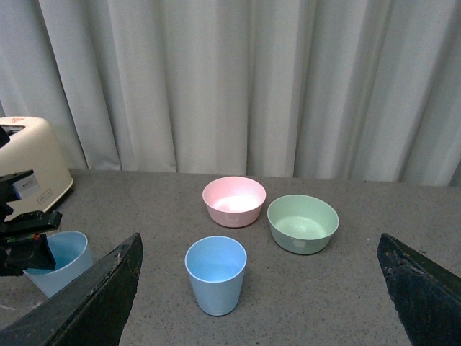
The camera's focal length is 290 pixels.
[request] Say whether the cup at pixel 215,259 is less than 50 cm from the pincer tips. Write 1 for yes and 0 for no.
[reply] 1
